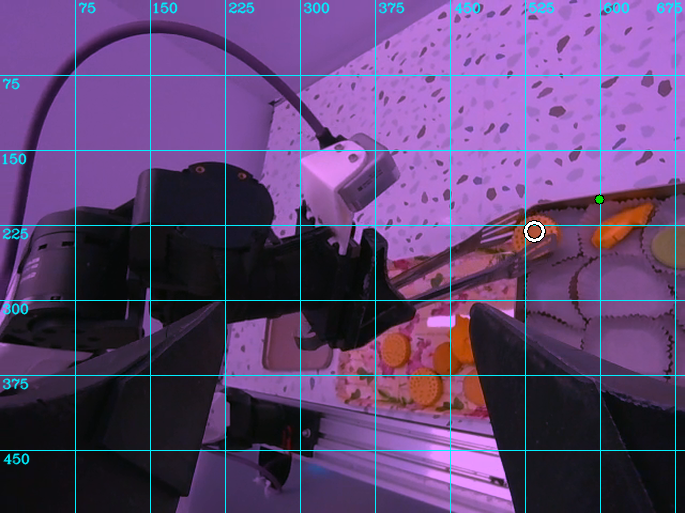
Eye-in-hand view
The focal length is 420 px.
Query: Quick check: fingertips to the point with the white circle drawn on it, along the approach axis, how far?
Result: 246 millimetres ahead.
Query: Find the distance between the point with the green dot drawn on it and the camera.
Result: Approximately 430 millimetres.
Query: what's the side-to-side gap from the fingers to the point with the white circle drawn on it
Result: It comes to 206 millimetres right.
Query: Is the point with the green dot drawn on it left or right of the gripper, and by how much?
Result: Should be 258 millimetres right.
